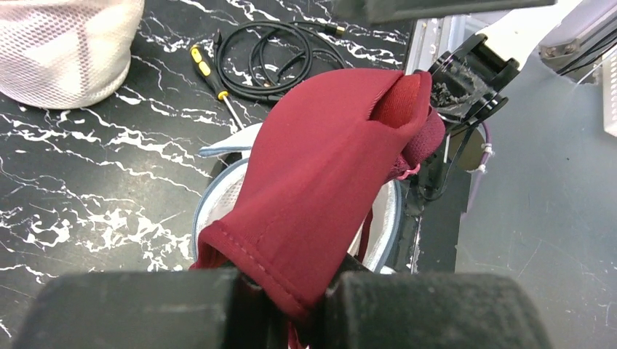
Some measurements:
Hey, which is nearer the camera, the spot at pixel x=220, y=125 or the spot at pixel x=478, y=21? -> That's the spot at pixel x=220, y=125.
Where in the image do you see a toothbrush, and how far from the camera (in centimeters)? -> I can't spot any toothbrush.
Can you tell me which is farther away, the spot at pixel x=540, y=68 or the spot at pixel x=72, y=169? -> The spot at pixel x=540, y=68 is more distant.
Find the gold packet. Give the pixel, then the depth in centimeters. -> This image doesn't seem to have a gold packet in it.
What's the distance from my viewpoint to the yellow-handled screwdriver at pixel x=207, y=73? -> 42.3 cm, roughly.
